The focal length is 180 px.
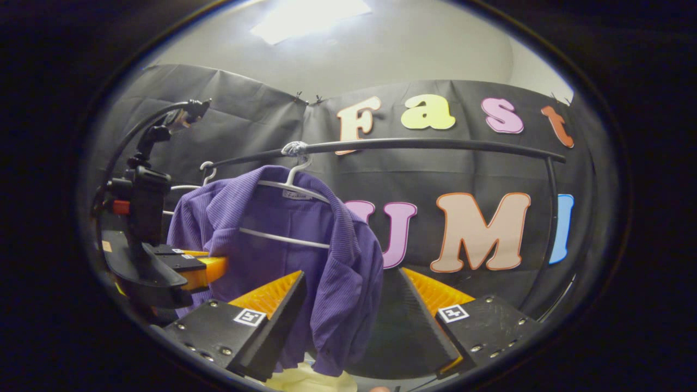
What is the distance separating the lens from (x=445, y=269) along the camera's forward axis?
1.552ft

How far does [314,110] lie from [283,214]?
3.727 feet

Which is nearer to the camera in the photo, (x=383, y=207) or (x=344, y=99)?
(x=383, y=207)

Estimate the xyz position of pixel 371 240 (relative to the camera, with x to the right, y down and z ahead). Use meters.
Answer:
(0.048, 0.103, 0.376)

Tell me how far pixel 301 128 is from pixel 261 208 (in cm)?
94.6

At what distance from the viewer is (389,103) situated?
750 mm

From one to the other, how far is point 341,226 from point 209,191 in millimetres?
229

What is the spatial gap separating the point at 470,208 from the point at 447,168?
0.584ft

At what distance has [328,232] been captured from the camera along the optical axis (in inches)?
11.48

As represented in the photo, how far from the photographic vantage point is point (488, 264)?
0.397 m

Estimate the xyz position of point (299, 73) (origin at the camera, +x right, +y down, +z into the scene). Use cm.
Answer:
(-37.3, -107.4, 92.7)

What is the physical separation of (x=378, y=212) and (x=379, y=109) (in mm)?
589

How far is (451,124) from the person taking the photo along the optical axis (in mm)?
557

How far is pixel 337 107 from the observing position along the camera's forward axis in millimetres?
956

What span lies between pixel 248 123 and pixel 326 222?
83.9cm

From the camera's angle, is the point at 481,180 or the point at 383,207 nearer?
the point at 481,180

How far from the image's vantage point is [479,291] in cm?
39.3

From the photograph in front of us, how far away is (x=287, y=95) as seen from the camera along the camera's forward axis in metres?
0.969

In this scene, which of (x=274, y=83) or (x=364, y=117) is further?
(x=274, y=83)

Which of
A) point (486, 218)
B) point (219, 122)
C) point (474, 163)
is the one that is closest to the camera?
point (486, 218)

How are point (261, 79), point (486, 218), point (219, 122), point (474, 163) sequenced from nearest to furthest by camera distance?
1. point (486, 218)
2. point (474, 163)
3. point (219, 122)
4. point (261, 79)

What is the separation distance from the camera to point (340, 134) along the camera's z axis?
33.74 inches

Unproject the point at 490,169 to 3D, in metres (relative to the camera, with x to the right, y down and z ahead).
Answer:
(0.488, -0.121, 0.448)
